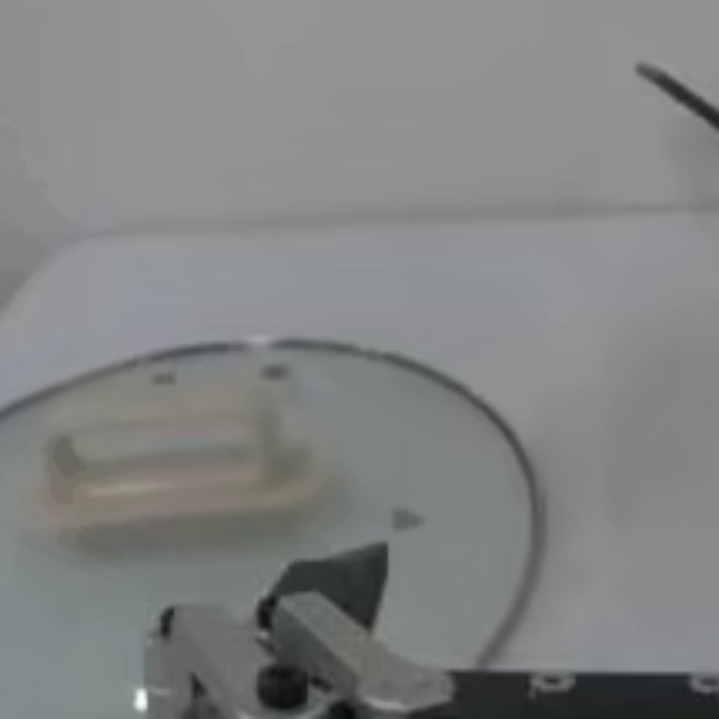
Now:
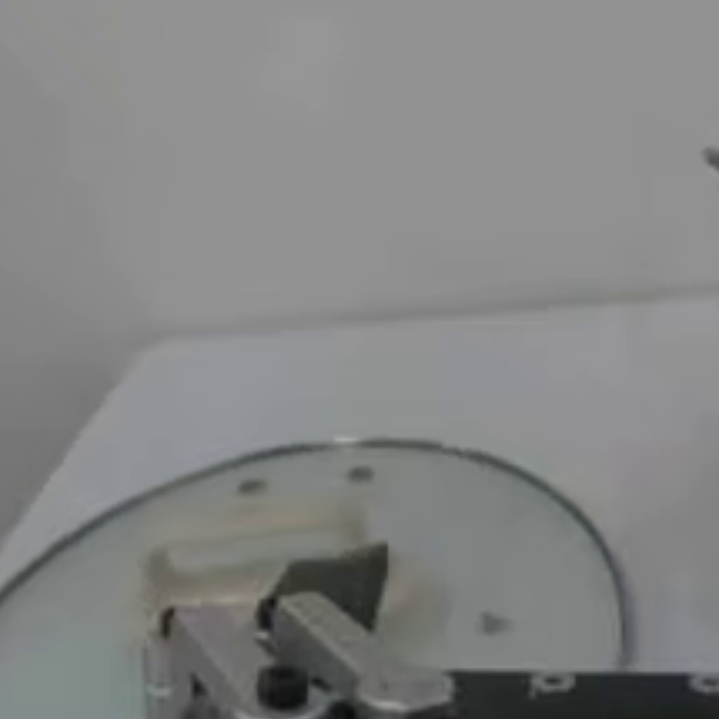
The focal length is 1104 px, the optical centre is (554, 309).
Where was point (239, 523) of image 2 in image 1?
[147, 414]
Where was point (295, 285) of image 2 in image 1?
[214, 186]
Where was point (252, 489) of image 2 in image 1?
[162, 383]
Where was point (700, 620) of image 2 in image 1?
[611, 520]
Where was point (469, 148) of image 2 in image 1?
[397, 51]
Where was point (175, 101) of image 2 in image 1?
out of view
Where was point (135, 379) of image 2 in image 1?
[43, 275]
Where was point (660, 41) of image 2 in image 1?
out of view
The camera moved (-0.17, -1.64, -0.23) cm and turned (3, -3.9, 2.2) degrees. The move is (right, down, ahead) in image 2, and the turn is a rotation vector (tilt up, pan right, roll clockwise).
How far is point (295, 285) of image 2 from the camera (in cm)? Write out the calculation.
In image 1: (214, 186)
Lens distortion: small
With the camera's turn undone = (214, 186) rotated by (-3, 3.9, -2.2) degrees = (293, 257)
Disparity in y = 257 - 285 = -28 px
Pixels from centre = 257 - 309 = -52 px
Depth = (focal length * move down - pixels from centre * move ahead) / disparity = (1104 * (-1.64) - (-52) * (-0.23)) / (-28) = (-1810.56 - 11.96) / (-28) = -1822.52 / (-28) = 65.1 cm
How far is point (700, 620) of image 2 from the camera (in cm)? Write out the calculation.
In image 1: (611, 520)
Lens distortion: small
With the camera's turn undone = (611, 520) rotated by (-3, 3.9, -2.2) degrees = (697, 578)
Disparity in y = 578 - 620 = -42 px
Pixels from centre = 578 - 309 = 269 px
Depth = (focal length * move down - pixels from centre * move ahead) / disparity = (1104 * (-1.64) - 269 * (-0.23)) / (-42) = (-1810.56 - (-61.87)) / (-42) = -1748.69 / (-42) = 41.6 cm
